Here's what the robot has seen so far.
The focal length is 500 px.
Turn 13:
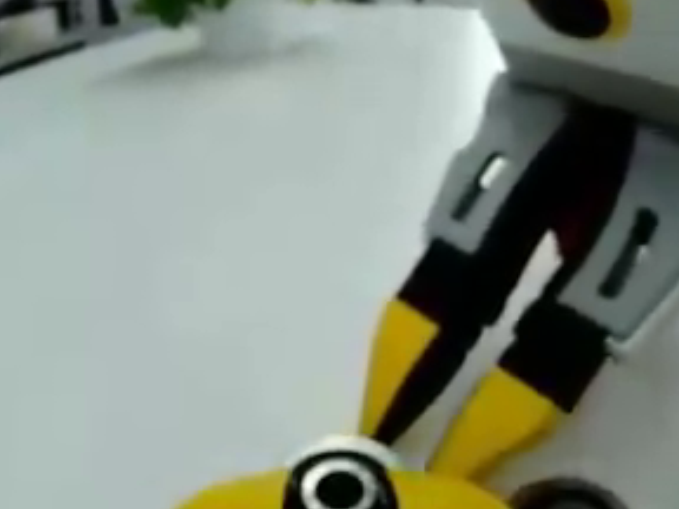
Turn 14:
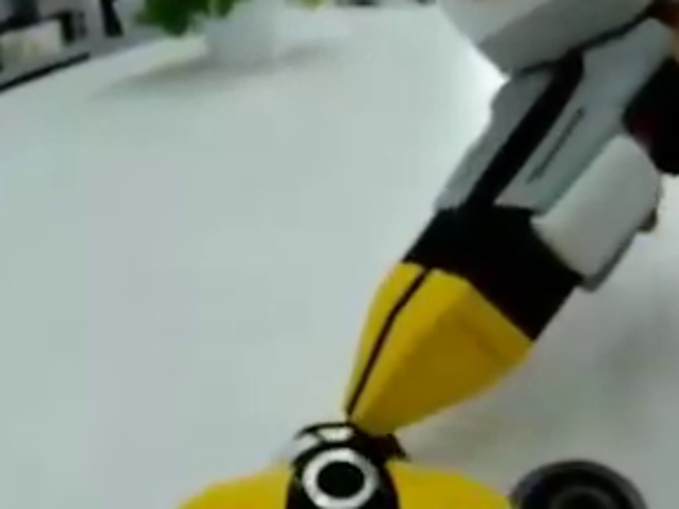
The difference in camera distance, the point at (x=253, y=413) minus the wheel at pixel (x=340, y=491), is two inches.
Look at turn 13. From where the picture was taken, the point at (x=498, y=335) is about eight inches away.
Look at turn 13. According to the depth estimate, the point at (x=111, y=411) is seven inches from the camera.
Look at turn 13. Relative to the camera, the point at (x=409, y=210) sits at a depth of twelve inches.
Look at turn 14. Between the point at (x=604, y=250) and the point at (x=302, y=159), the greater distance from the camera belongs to the point at (x=302, y=159).
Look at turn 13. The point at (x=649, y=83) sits four inches from the camera.
